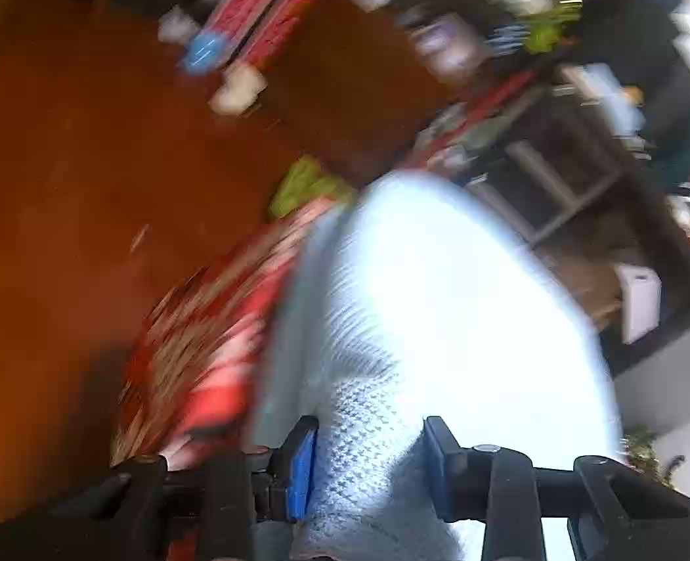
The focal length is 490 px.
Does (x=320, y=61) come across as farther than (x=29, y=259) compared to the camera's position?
Yes

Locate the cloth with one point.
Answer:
[452, 303]

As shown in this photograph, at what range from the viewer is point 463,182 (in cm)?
141.7

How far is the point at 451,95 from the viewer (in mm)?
1418

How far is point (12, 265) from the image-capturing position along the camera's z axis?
2.198 feet

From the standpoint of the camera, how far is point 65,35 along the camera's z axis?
1.11 metres

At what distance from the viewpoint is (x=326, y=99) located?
1.51 meters

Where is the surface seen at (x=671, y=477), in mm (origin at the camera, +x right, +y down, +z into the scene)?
(1448, 851, 1709)

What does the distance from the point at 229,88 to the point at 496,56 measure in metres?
0.82

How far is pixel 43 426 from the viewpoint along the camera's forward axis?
0.56 m

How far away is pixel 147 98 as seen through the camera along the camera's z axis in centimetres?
118.8

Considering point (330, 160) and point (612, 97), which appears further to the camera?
point (330, 160)

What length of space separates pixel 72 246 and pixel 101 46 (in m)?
0.78

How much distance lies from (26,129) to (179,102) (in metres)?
0.51

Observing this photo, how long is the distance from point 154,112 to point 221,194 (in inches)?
12.34

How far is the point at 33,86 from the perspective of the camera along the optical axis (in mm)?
926

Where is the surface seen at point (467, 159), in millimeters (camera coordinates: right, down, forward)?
(367, -371, 1431)

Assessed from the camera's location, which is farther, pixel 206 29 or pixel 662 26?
pixel 206 29
